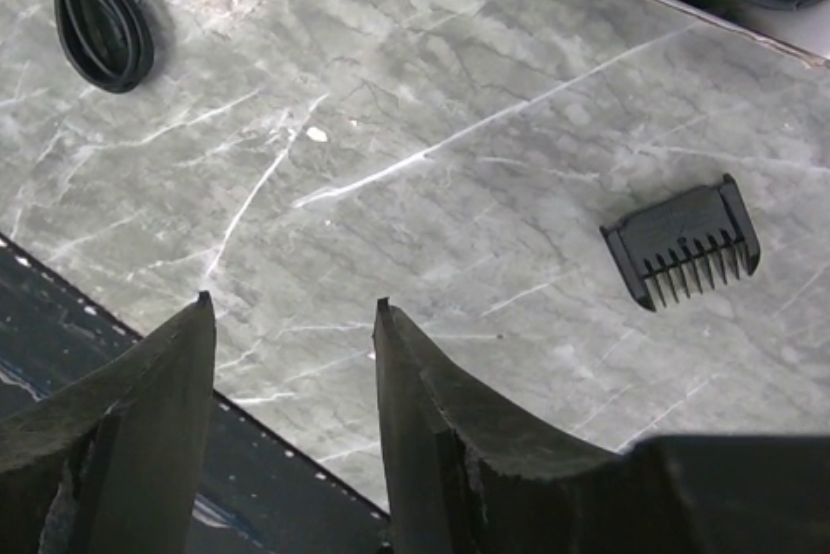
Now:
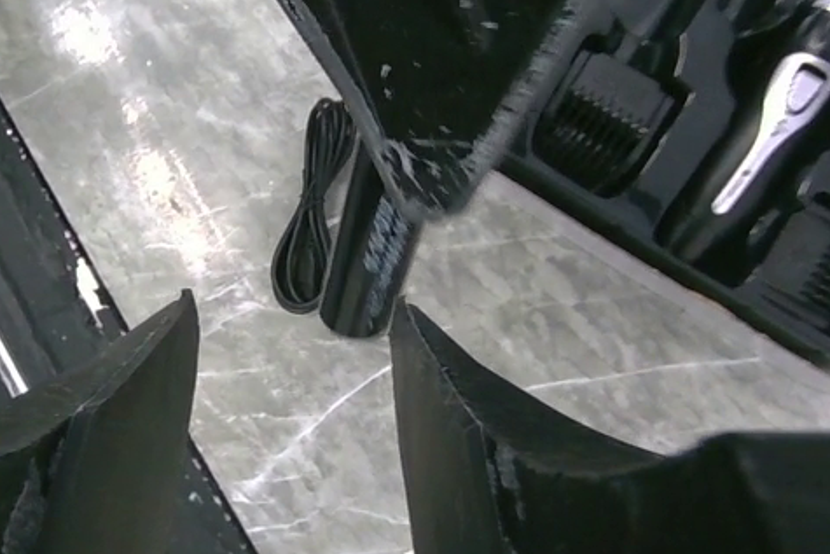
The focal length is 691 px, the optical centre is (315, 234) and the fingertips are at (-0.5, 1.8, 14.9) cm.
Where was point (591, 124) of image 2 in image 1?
out of view
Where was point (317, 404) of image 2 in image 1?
[210, 234]
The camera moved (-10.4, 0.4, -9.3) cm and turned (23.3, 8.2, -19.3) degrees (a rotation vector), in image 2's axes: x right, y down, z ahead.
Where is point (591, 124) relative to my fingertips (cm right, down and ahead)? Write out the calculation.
Same point in image 1: out of view, so can't triangulate
Depth by eye ~ 30.4 cm
Right of the camera = (x - centre x) * depth / focal length = (591 - 315) * 30.4 / 691 = 12.1 cm
Down from the camera = (y - centre y) * depth / focal length = (124 - 234) * 30.4 / 691 = -4.8 cm
From the fingertips = (right, down, depth) - fingertips = (12.1, -4.8, 30.4) - (-0.5, 1.8, 14.9) = (12.6, -6.6, 15.5) cm
Would closing now pinch that exact spot? no
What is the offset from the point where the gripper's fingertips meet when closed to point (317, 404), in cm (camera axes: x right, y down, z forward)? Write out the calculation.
Same point in image 1: (210, 234)
Lens distortion: small
Without the rotation = (210, 234) rotated by (-23.3, -8.2, 19.3) degrees = (50, 472)
Parallax in x = 50 - 317 = -267 px
Pixels from centre = 50 - 315 = -265 px
Depth = (focal length * move right - pixels from centre * move ahead) / parallax = (691 * (-10.4) - (-265) * (-9.3)) / (-267) = (-7186.4 - 2464.5) / (-267) = -9650.9 / (-267) = 36.1 cm
Right of the camera = (x - centre x) * depth / focal length = (317 - 315) * 36.1 / 691 = 0.1 cm
Down from the camera = (y - centre y) * depth / focal length = (404 - 234) * 36.1 / 691 = 8.9 cm
From the fingertips = (right, down, depth) - fingertips = (0.1, 8.9, 36.1) - (-0.5, 1.8, 14.9) = (0.6, 7.1, 21.2) cm
Would closing now pinch that exact spot? no
